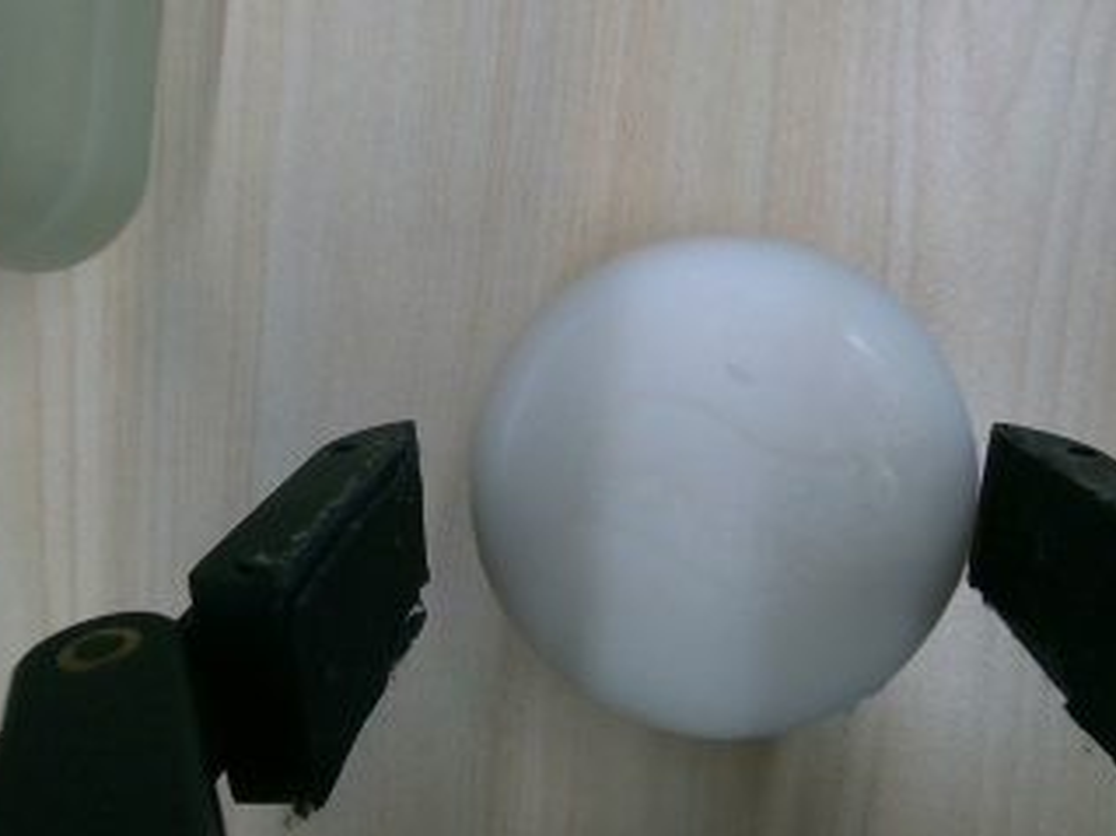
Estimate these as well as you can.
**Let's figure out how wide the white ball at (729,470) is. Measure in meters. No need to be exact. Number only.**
0.06

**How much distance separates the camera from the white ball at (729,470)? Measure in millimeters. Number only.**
91

